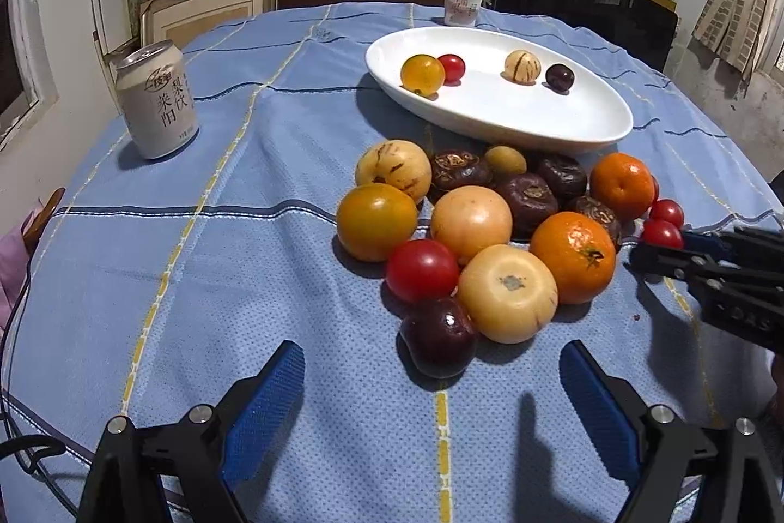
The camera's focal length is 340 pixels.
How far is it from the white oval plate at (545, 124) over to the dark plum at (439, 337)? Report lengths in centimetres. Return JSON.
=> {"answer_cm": 22.6}
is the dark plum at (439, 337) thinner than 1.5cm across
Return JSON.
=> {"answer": false}
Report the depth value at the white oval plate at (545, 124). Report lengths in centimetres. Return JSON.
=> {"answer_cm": 26.7}
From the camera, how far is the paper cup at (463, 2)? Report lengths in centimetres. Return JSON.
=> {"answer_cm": 43.1}
